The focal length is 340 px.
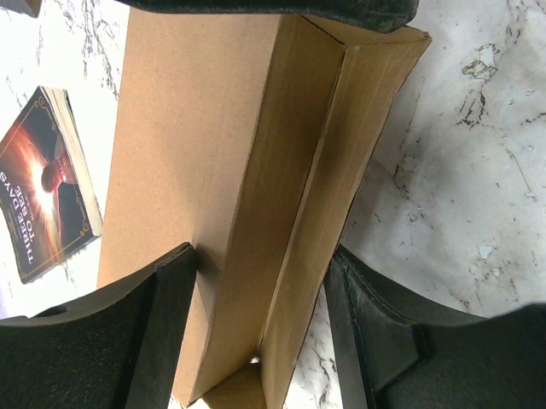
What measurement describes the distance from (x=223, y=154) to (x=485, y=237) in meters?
0.104

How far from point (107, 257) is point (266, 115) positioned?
4.91 inches

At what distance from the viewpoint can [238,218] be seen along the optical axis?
5.14 inches

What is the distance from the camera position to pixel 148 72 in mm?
151

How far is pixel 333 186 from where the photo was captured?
5.34 inches

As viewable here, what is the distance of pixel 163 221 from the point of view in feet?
0.507

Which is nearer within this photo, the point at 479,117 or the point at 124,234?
the point at 479,117

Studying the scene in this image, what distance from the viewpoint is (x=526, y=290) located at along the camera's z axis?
119mm

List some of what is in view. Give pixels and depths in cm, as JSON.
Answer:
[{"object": "paper box", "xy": [197, 128], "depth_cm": 13.6}]

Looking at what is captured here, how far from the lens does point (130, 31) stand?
0.511 feet

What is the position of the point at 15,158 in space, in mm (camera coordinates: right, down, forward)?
(-281, -54, 357)

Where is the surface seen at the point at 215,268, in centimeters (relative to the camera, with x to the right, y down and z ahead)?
(-2.5, 2.5, 13.8)

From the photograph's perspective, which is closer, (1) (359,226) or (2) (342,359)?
(2) (342,359)

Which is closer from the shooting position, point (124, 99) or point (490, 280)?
point (490, 280)

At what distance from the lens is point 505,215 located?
121 mm

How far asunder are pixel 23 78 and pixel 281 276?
39.2cm

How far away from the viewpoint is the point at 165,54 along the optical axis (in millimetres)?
143

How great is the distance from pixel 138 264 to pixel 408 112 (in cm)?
14.4
